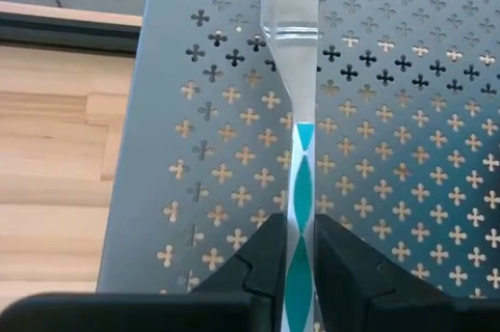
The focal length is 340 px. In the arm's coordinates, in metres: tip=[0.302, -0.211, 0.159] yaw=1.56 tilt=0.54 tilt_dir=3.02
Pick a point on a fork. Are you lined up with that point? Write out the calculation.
Fork: at (298, 193)
Spot straight below the gripper: (305, 226)
Error right in the image ≈ -0.003 m
Error up in the image ≈ 0.010 m
Image right, in the arm's axes = (cos(yaw), sin(yaw)) = (cos(1.56), sin(1.56)) = (0.011, 1.000)
Image up, in the arm's axes = (-sin(yaw), cos(yaw)) = (-1.000, 0.011)
Move = error right × image right + error up × image up = -0.003 × (0.011, 1.000) + 0.010 × (-1.000, 0.011) = (-0.010, -0.003) m
Target = tip + move = (0.302, -0.211) + (-0.010, -0.003) = (0.292, -0.214) m
Length of the move = √((-0.010)² + (-0.003)²) = 0.010 m
Lined up (within 0.02 m)? 0.010 < 0.02, so yes
